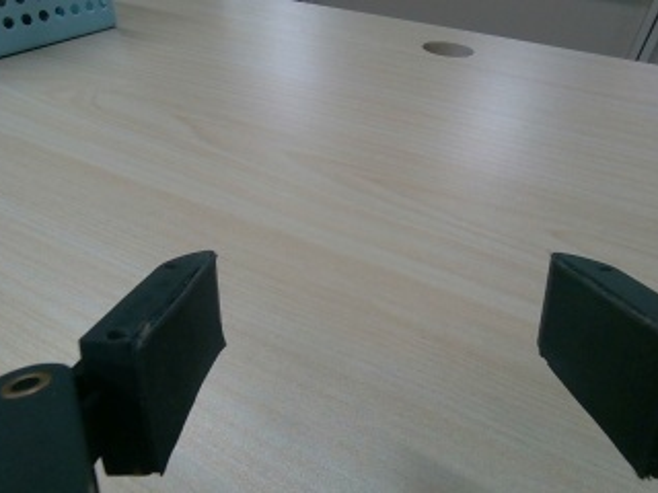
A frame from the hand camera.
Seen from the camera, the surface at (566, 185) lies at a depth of 24.2 cm.
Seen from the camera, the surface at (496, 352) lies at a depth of 15.4 cm.
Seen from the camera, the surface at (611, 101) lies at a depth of 34.3 cm.
